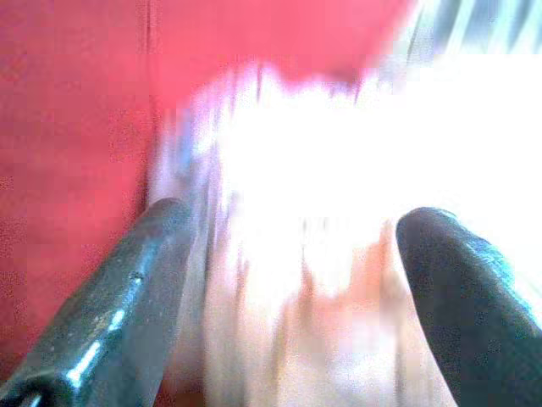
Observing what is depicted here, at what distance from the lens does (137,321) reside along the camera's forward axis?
2.43 inches

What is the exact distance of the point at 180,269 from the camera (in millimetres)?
85

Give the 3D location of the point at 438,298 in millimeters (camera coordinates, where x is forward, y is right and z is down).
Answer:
(80, 40, 23)

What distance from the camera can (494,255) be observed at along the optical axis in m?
0.069

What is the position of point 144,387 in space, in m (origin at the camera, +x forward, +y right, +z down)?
(0.066, -0.024, 0.036)

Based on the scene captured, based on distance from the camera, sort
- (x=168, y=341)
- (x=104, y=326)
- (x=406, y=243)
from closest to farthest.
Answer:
(x=104, y=326) < (x=168, y=341) < (x=406, y=243)

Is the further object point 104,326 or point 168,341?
point 168,341

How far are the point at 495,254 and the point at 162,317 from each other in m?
0.071

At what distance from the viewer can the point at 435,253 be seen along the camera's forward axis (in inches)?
3.23

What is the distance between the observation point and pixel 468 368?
0.224 ft

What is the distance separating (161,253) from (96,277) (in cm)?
1.3

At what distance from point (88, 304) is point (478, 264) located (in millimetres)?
74

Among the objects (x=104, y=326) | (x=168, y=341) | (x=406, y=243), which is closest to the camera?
(x=104, y=326)

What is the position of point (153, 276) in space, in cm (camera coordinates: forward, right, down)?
(6.7, -2.3, 1.5)

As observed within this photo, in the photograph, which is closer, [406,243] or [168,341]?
[168,341]

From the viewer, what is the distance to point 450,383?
0.244ft

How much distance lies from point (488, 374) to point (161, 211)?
81 mm

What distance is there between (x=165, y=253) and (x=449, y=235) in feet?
0.211

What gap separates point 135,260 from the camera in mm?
67

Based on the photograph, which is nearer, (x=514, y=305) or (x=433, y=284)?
(x=514, y=305)

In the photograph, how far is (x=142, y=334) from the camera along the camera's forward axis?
0.210 feet

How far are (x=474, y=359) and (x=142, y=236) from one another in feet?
0.239

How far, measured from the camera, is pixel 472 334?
2.63 inches
